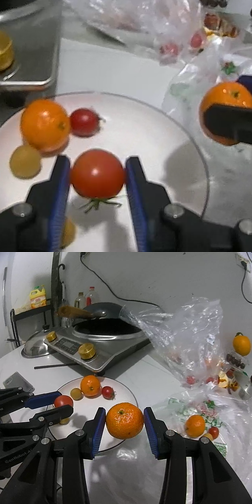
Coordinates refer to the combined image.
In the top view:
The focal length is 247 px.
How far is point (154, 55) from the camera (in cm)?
40.5
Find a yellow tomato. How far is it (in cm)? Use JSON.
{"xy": [25, 161], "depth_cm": 17.9}
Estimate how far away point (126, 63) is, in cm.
38.9
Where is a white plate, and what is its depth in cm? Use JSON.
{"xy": [104, 243], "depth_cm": 14.8}
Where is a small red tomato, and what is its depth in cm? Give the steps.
Pixel: (84, 121)
Opposite edges: (86, 108), (86, 137)
Size in pixels = 137 - 108 = 29 px
True size ~ 2.8 cm
Distance from the camera = focal length * true size / size in pixels = 247 * 2.8 / 29 = 23.8 cm
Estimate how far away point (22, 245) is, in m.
0.065
